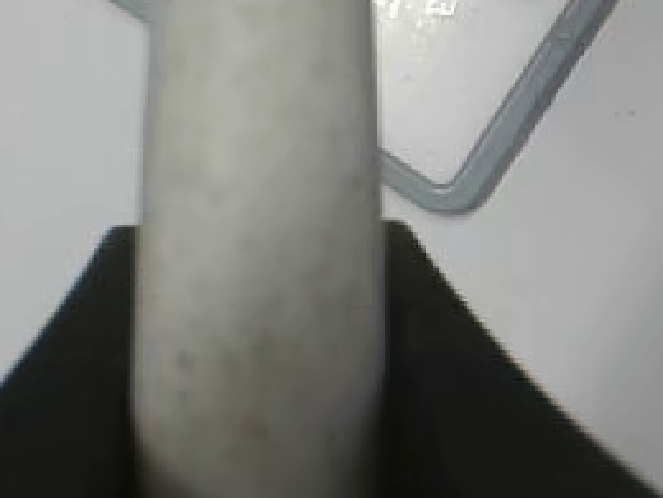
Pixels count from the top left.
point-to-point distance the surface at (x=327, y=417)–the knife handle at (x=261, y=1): 0.030 m
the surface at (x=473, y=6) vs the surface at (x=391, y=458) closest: The surface at (x=391, y=458)
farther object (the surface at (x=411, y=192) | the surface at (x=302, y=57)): The surface at (x=411, y=192)
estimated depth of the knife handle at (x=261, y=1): 0.088 m
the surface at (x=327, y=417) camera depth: 0.091 m
